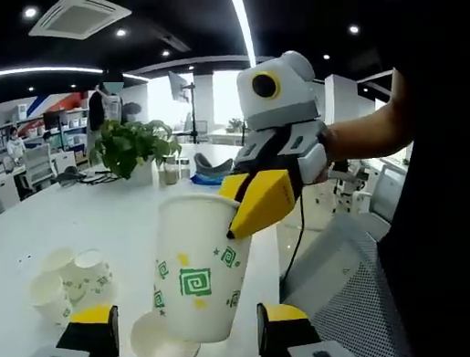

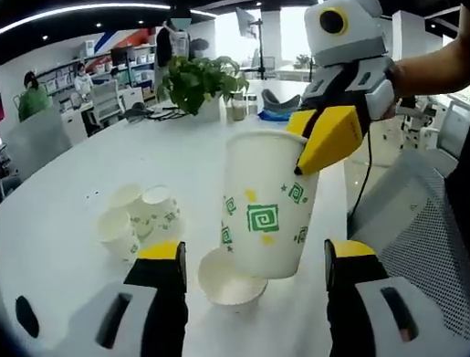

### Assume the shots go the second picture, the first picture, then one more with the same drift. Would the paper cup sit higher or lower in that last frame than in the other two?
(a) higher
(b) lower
b

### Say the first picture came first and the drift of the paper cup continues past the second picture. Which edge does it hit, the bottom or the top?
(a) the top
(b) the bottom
a

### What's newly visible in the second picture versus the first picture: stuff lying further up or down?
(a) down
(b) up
a

